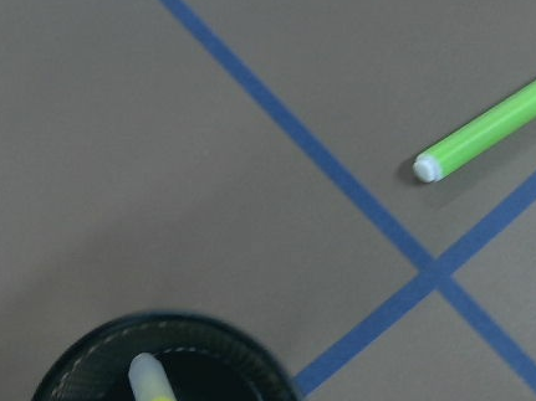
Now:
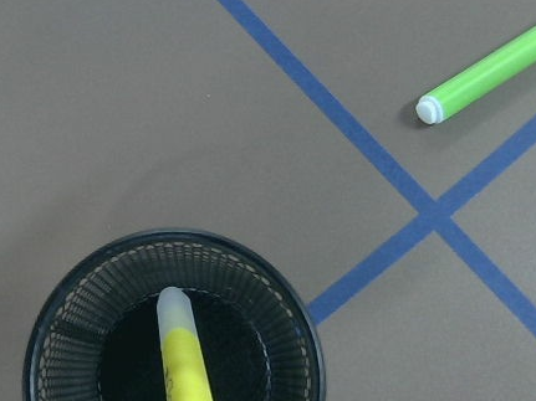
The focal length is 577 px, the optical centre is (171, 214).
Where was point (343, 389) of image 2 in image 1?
out of view
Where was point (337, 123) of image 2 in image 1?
[336, 180]
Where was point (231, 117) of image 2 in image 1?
[231, 175]
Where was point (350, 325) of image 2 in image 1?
[351, 387]
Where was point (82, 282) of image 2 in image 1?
[77, 362]
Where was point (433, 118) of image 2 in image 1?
[431, 176]
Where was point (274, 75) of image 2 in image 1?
[273, 132]
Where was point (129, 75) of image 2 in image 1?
[131, 133]
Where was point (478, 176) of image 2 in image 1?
[478, 234]
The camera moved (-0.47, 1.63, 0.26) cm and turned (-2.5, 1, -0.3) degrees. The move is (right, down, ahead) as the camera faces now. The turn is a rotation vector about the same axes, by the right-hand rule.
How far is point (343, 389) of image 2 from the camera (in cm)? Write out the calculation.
In image 1: out of view, so can't triangulate
Estimated depth ≈ 25.8 cm
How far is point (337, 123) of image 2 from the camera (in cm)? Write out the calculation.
In image 1: (336, 180)
Lens distortion: small
Corrected for the turn = (336, 180) rotated by (2.5, -1, 0.3) degrees = (326, 156)
Parallax in y = 156 − 123 = 33 px
Pixels from centre = 156 − 214 = -58 px
Depth = (focal length × move down − pixels from centre × move ahead) ÷ parallax = (577 × 1.63 − (-58) × 0.26) ÷ 33 = (940.51 − (-15.08)) ÷ 33 = 955.59 ÷ 33 = 29.0 cm
